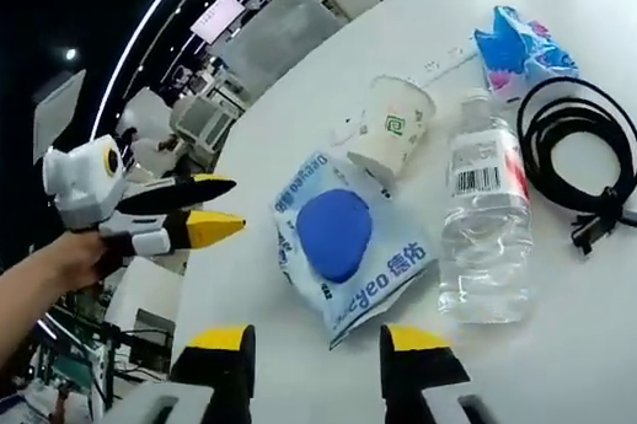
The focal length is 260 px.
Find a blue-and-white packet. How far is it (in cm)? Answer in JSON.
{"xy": [396, 256], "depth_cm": 18.6}
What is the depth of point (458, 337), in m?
0.14
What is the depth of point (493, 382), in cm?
10.5
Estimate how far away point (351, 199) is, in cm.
25.8
